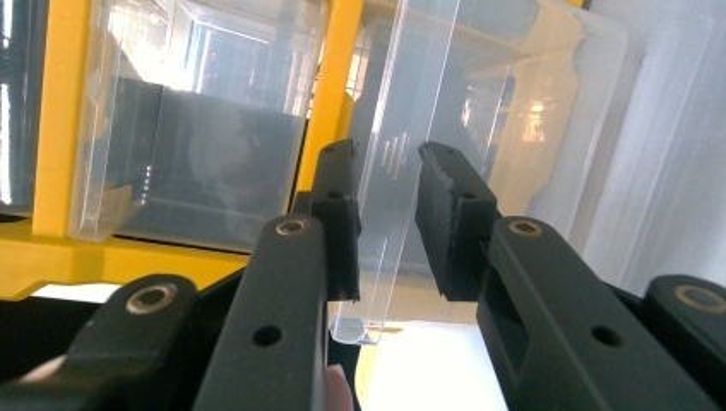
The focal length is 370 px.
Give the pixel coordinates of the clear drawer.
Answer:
[478, 129]

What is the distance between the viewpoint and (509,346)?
73mm

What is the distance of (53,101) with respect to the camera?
0.432 ft

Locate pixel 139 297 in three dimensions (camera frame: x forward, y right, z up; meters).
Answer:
(0.063, -0.038, -0.016)

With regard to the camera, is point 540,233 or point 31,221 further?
point 31,221

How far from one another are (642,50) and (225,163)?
209 millimetres

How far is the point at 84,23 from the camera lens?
0.422ft

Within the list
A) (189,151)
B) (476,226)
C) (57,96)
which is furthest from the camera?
(189,151)

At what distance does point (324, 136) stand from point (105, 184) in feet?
0.286

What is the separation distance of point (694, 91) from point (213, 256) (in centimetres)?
18.8

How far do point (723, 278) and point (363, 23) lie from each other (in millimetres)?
153

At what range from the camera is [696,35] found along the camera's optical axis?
0.129 meters

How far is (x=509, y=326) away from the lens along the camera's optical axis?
3.03 inches

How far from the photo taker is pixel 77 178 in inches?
5.41

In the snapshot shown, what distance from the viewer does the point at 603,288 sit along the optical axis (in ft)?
0.205

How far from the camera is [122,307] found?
0.060 m

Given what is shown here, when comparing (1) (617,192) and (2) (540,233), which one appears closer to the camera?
(2) (540,233)

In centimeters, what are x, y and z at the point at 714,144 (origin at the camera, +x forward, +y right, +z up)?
(11.8, 11.2, 2.0)
